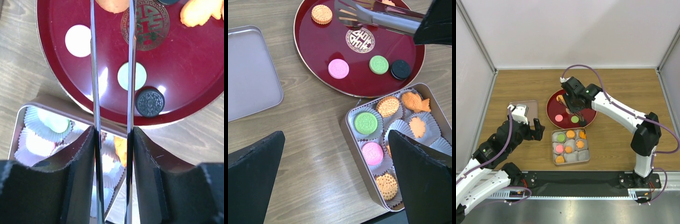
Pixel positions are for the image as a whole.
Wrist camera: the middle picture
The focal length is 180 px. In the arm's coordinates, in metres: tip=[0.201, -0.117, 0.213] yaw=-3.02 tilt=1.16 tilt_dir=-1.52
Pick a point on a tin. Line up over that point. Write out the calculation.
Tin: pixel (348, 135)
Where the gripper would land: (319, 152)
Offset right in the picture ≈ 0.049 m
Offset up in the picture ≈ 0.028 m
Picture right, in the arm's axes = (cos(yaw), sin(yaw)) = (cos(-3.02), sin(-3.02)) = (-0.993, -0.121)
Picture up, in the arm's axes = (-sin(yaw), cos(yaw)) = (0.121, -0.993)
Move = offset right × picture right + offset up × picture up = 0.049 × (-0.993, -0.121) + 0.028 × (0.121, -0.993) = (-0.045, -0.034) m
Goal = tip + move = (0.201, -0.117) + (-0.045, -0.034) = (0.156, -0.151) m
Length of the move = √((-0.045)² + (-0.034)²) = 0.056 m
Lined up already (within 0.02 m)? 0.056 ≥ 0.02, so no
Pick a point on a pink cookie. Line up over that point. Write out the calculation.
Pink cookie: pixel (338, 68)
Where the gripper would land: (319, 152)
Offset right in the picture ≈ 0.035 m
Offset up in the picture ≈ 0.171 m
Picture right, in the arm's axes = (cos(yaw), sin(yaw)) = (cos(-3.02), sin(-3.02)) = (-0.993, -0.121)
Picture up, in the arm's axes = (-sin(yaw), cos(yaw)) = (0.121, -0.993)
Move = offset right × picture right + offset up × picture up = 0.035 × (-0.993, -0.121) + 0.171 × (0.121, -0.993) = (-0.014, -0.174) m
Goal = tip + move = (0.201, -0.117) + (-0.014, -0.174) = (0.187, -0.291) m
Length of the move = √((-0.014)² + (-0.174)²) = 0.175 m
Lined up already (within 0.02 m)? 0.175 ≥ 0.02, so no
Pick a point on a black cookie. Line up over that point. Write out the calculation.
Black cookie: pixel (401, 69)
Where the gripper would land: (319, 152)
Offset right in the picture ≈ 0.175 m
Offset up in the picture ≈ 0.180 m
Picture right, in the arm's axes = (cos(yaw), sin(yaw)) = (cos(-3.02), sin(-3.02)) = (-0.993, -0.121)
Picture up, in the arm's axes = (-sin(yaw), cos(yaw)) = (0.121, -0.993)
Move = offset right × picture right + offset up × picture up = 0.175 × (-0.993, -0.121) + 0.180 × (0.121, -0.993) = (-0.152, -0.200) m
Goal = tip + move = (0.201, -0.117) + (-0.152, -0.200) = (0.049, -0.317) m
Length of the move = √((-0.152)² + (-0.200)²) = 0.251 m
Lined up already (within 0.02 m)? 0.251 ≥ 0.02, so no
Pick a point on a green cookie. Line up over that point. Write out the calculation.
Green cookie: pixel (378, 64)
Where the gripper would land: (319, 152)
Offset right in the picture ≈ 0.125 m
Offset up in the picture ≈ 0.189 m
Picture right, in the arm's axes = (cos(yaw), sin(yaw)) = (cos(-3.02), sin(-3.02)) = (-0.993, -0.121)
Picture up, in the arm's axes = (-sin(yaw), cos(yaw)) = (0.121, -0.993)
Move = offset right × picture right + offset up × picture up = 0.125 × (-0.993, -0.121) + 0.189 × (0.121, -0.993) = (-0.101, -0.203) m
Goal = tip + move = (0.201, -0.117) + (-0.101, -0.203) = (0.100, -0.320) m
Length of the move = √((-0.101)² + (-0.203)²) = 0.227 m
Lined up already (within 0.02 m)? 0.227 ≥ 0.02, so no
